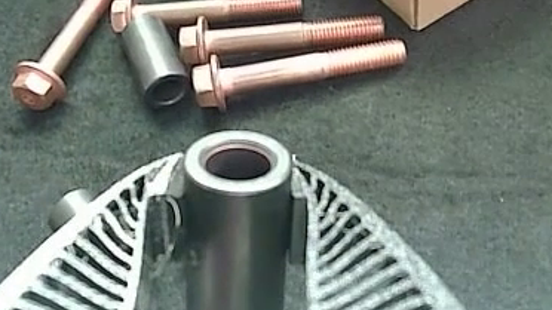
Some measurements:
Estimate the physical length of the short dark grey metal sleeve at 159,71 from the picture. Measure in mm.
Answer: ~37 mm.
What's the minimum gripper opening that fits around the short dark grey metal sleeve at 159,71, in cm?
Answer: ~1.8 cm.
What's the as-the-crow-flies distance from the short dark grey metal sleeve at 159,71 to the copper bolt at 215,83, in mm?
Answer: ~22 mm.
